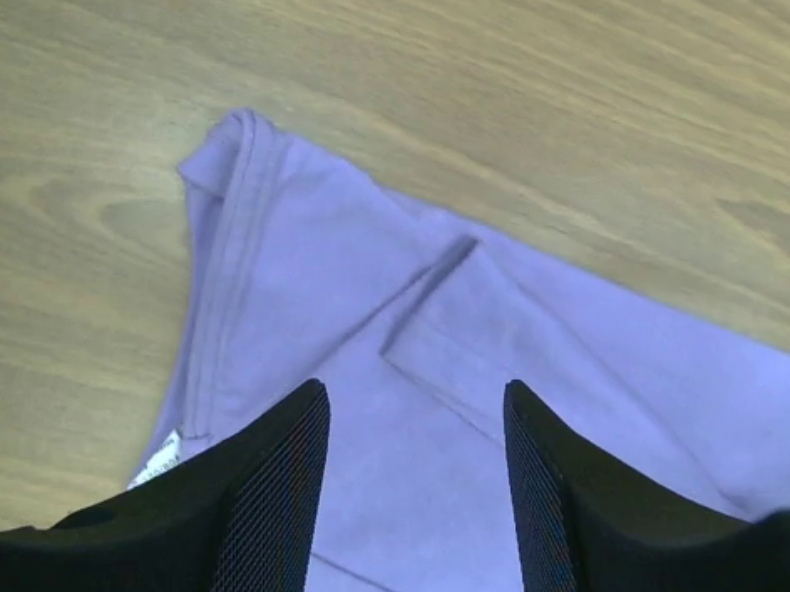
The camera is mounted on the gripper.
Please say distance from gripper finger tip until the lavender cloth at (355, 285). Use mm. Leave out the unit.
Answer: 91
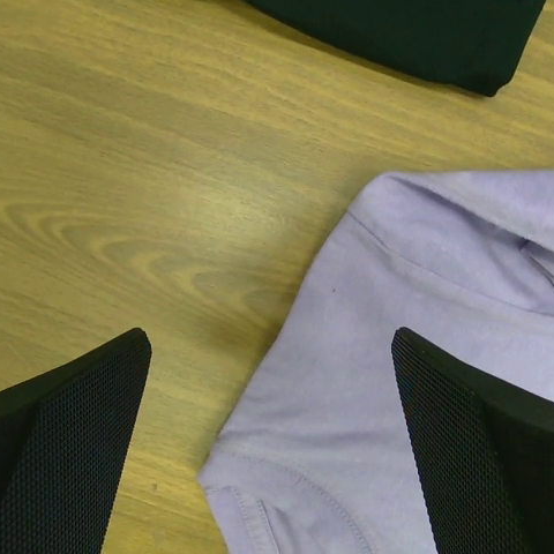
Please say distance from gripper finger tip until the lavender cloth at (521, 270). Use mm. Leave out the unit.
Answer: 137
